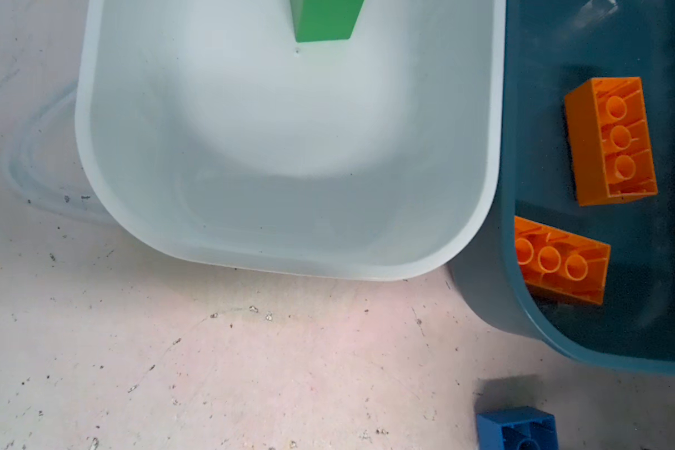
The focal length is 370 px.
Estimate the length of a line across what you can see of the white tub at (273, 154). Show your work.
Real size ≈ 16.5 cm
Edges: (79, 80), (501, 95)
Size in the image = √((501 - 79)² + (95 - 80)²) = 422 px
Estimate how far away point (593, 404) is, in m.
0.222
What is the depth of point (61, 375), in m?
0.190
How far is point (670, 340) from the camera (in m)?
0.202
